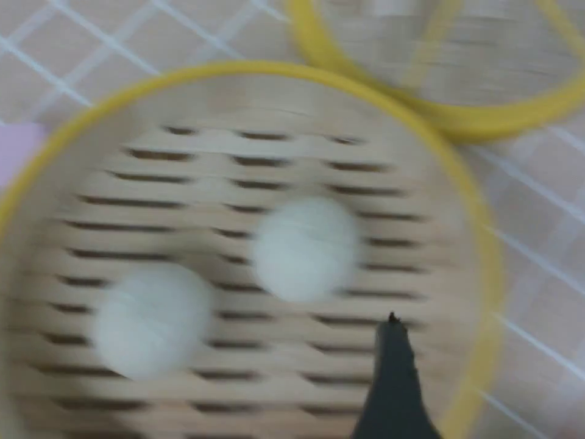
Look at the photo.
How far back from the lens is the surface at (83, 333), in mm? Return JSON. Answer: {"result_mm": 250}
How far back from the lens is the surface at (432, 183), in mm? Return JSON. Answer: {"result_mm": 269}
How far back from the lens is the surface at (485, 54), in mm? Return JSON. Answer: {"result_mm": 322}
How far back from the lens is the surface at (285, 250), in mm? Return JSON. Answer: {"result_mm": 244}
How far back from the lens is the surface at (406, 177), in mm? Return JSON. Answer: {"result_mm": 278}
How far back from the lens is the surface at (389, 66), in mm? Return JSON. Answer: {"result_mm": 313}
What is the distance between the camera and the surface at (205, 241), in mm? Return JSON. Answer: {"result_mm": 272}
